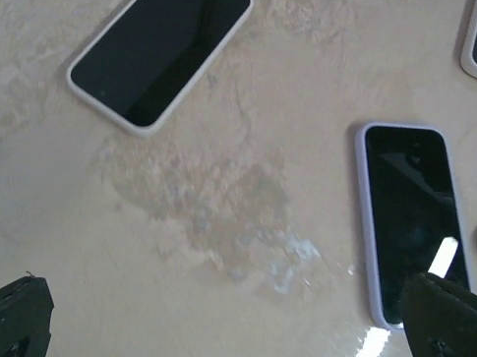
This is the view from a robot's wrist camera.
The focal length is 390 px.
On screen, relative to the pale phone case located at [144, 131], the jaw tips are lower.
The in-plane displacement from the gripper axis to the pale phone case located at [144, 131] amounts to 0.055 m left and 0.022 m down.
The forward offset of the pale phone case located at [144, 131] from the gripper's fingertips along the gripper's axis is 0.173 m.
